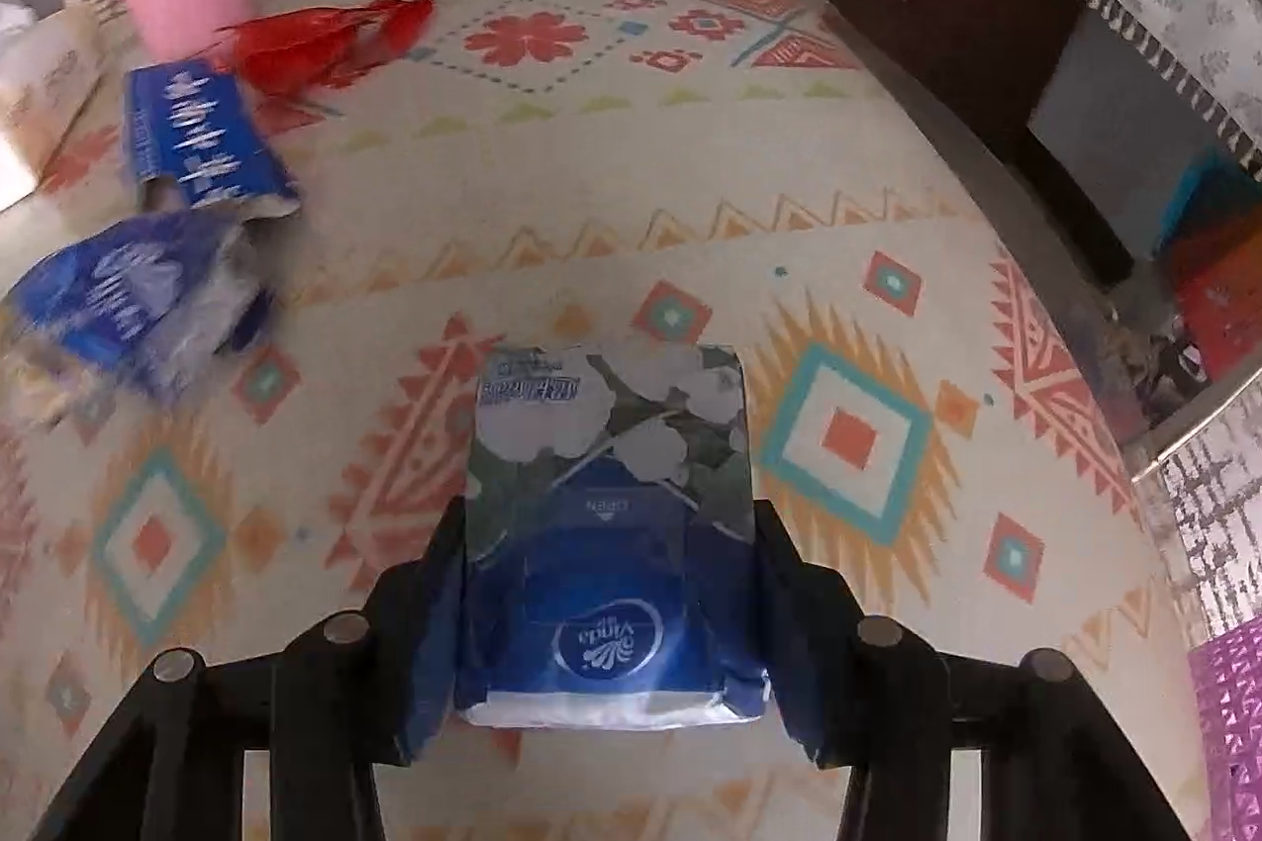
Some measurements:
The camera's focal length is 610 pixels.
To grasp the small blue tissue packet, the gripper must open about 5.0 cm.
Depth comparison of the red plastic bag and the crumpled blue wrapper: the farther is the red plastic bag.
